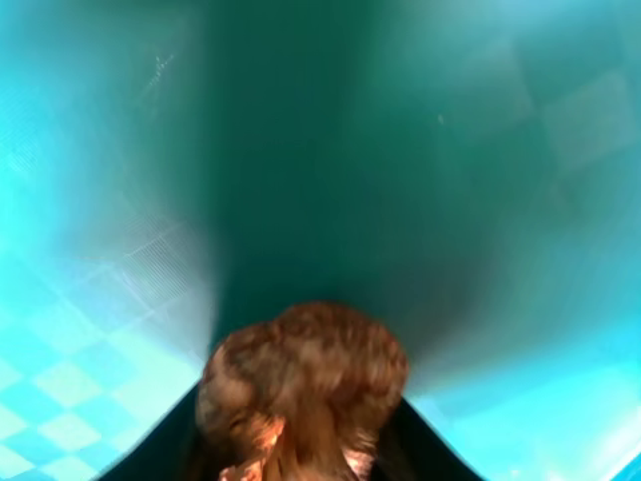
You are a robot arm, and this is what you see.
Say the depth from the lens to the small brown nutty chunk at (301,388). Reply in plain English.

From the viewpoint of this photo, the small brown nutty chunk at (301,388) is 7.4 centimeters away.

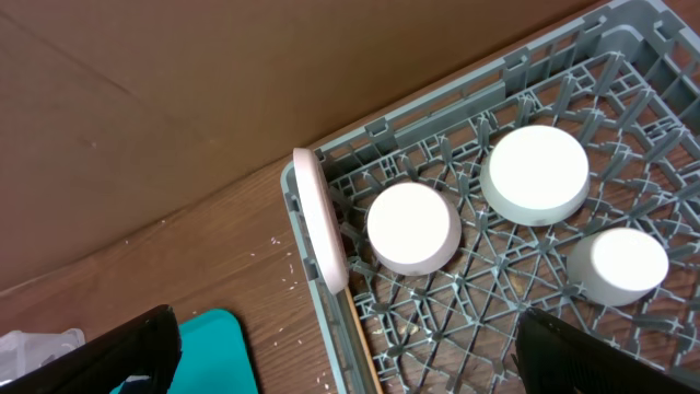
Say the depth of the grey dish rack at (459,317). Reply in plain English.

From the viewpoint of this photo, the grey dish rack at (459,317) is 44.2 centimeters away.

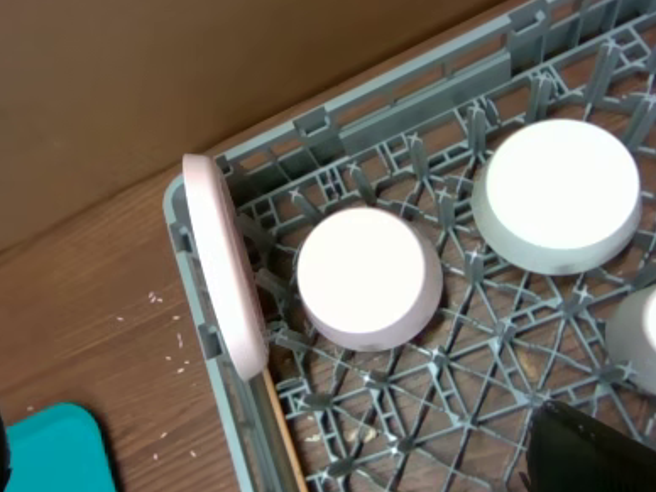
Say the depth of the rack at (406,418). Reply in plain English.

From the viewpoint of this photo, the rack at (406,418) is 46.7 centimeters away.

